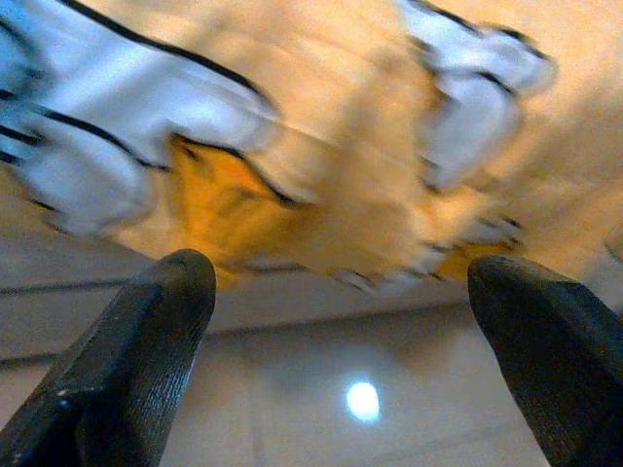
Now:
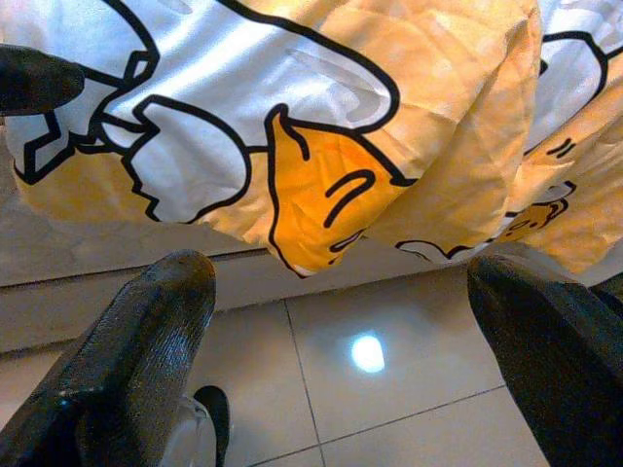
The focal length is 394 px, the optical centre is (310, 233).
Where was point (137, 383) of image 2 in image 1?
on the gripper
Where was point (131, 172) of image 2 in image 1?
[30, 183]
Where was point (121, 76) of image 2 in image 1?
[11, 90]
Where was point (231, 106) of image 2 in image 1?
[126, 125]
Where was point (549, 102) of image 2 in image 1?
[460, 136]
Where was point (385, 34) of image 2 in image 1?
[267, 62]
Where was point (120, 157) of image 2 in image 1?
[18, 168]
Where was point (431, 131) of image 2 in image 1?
[309, 152]
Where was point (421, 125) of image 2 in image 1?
[298, 146]
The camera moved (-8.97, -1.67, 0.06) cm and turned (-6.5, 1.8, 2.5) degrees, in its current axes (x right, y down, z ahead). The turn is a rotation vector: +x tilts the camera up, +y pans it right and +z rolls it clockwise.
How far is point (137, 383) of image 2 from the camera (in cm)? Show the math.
In image 1: it moves with the camera, so can't triangulate
Depth by eye: about 6.3 cm
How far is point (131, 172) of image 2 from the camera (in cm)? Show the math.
In image 1: (30, 183)
Lens distortion: small
With the camera's turn undone = (30, 183) rotated by (6.5, -1.8, -2.5) degrees = (2, 148)
Shift in x = 2 - 131 = -129 px
Pixels from centre = 2 - 310 = -308 px
Depth = (focal length * move right - pixels from centre * move ahead) / shift = (394 * (-8.97) - (-308) * 0.06) / (-129) = (-3534.18 - (-18.48)) / (-129) = -3515.7 / (-129) = 27.3 cm
